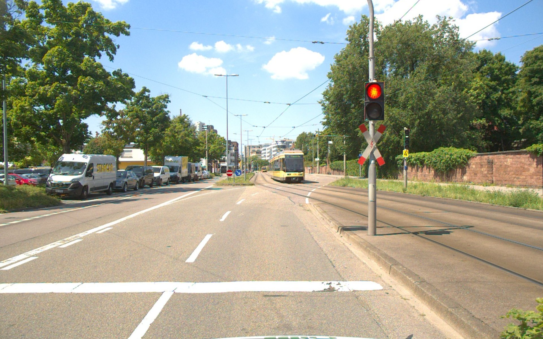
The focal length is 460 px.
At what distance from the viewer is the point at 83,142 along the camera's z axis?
31.5 meters

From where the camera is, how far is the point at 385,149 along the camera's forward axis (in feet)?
158

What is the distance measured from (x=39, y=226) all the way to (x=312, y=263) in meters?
8.79

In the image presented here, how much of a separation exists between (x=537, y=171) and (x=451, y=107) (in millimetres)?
23979

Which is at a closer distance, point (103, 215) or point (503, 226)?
point (503, 226)

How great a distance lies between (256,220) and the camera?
13269 mm

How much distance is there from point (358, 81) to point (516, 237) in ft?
143

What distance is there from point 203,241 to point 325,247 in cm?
261

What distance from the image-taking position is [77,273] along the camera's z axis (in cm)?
663

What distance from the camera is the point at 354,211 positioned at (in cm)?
1495

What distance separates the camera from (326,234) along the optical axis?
33.4ft

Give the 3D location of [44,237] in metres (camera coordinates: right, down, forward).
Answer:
(-5.20, 1.52, 10.28)

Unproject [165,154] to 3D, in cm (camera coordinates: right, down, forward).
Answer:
(-1471, -150, 6096)

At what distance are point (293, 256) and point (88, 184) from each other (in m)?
21.3

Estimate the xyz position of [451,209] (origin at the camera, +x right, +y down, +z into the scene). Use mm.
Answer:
(5883, 1353, 15295)

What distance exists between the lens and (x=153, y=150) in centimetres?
5799

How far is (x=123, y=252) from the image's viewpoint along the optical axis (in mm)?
8232

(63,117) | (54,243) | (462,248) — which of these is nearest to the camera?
(462,248)

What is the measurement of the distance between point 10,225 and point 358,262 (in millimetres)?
10614

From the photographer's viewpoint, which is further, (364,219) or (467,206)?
(467,206)

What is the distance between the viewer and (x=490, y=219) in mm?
12023

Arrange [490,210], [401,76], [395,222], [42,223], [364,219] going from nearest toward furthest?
[395,222], [364,219], [42,223], [490,210], [401,76]

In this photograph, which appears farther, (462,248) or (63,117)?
(63,117)
